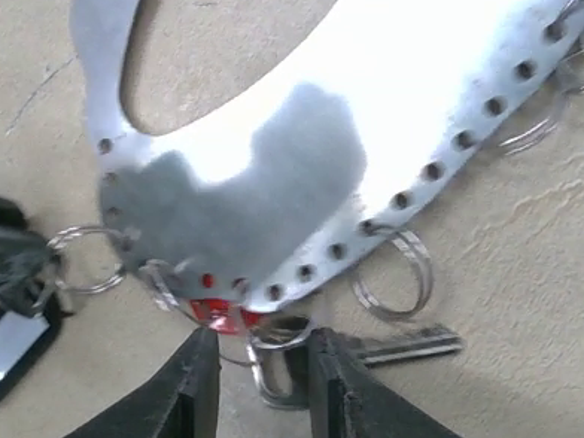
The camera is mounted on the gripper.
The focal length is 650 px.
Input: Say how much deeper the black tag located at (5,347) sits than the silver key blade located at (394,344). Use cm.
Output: Subtracting the depth of the silver key blade located at (394,344) from that of the black tag located at (5,347) gives 3.2 centimetres.
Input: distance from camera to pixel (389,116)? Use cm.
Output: The z-distance from the camera to pixel (389,116) is 15.5 centimetres.
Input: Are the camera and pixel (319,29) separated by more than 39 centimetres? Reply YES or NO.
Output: NO
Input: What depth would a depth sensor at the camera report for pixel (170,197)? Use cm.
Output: From the viewpoint of this photo, pixel (170,197) is 17.5 centimetres away.
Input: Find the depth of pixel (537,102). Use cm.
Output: Measured from the camera, pixel (537,102) is 15.0 centimetres away.
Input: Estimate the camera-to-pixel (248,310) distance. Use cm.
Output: The distance between the lens and pixel (248,310) is 16.6 centimetres.
